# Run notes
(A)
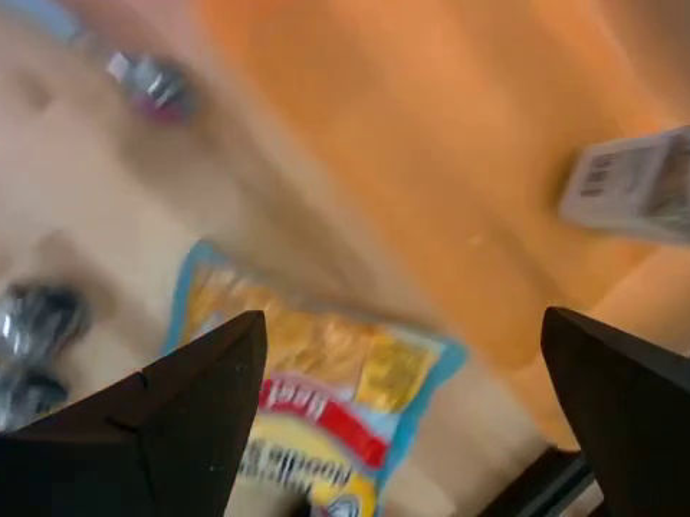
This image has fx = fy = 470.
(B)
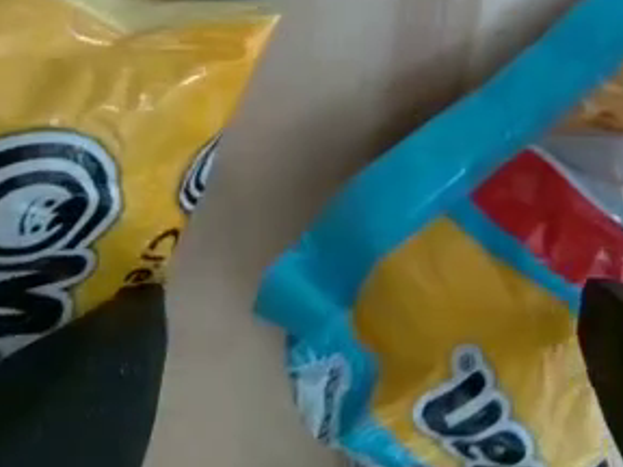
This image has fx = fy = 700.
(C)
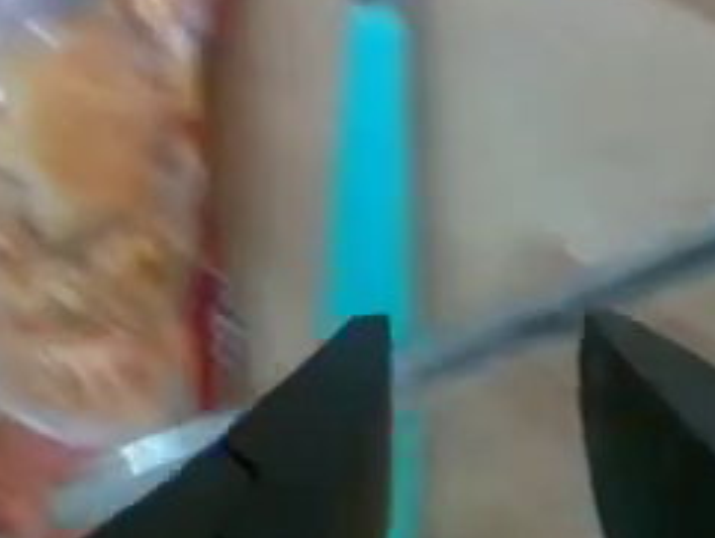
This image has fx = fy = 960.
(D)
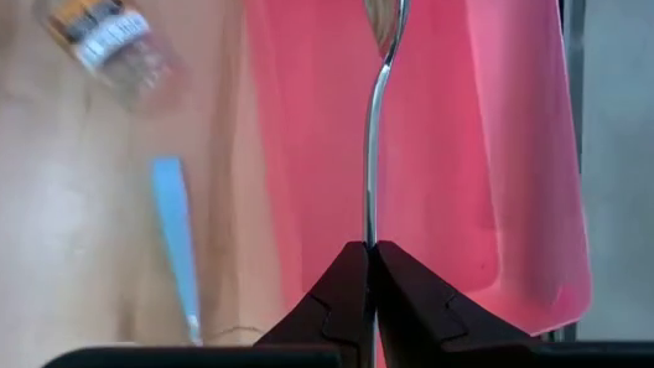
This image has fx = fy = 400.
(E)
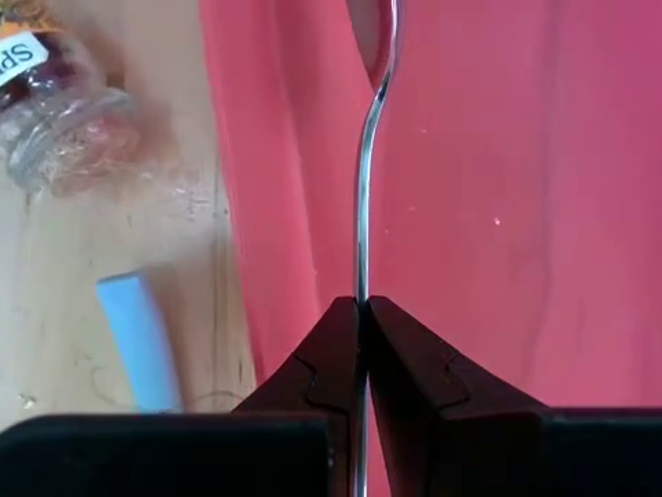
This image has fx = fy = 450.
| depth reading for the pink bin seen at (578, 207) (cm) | 15.1 |
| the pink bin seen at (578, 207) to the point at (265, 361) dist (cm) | 11.8 |
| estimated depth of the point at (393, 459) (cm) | 8.9 |
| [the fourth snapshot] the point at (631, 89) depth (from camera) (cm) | 176.2 |
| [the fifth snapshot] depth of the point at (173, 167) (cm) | 15.0 |
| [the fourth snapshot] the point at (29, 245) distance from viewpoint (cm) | 20.2 |
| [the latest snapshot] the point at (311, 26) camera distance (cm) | 14.5 |
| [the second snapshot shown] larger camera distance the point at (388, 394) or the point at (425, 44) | point at (425, 44) |
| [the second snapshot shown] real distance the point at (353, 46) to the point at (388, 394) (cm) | 6.2 |
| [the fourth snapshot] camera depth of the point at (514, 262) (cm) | 29.5 |
